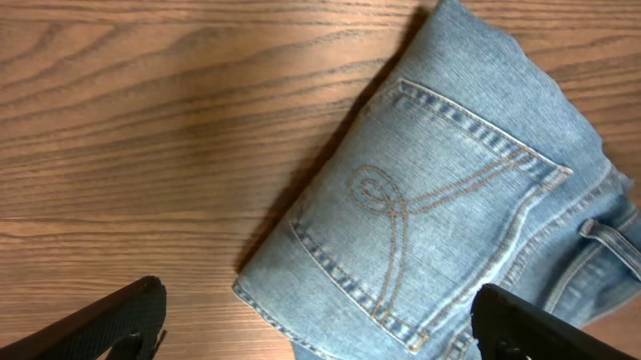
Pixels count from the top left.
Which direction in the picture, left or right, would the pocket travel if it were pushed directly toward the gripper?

left

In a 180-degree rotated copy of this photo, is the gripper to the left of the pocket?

no

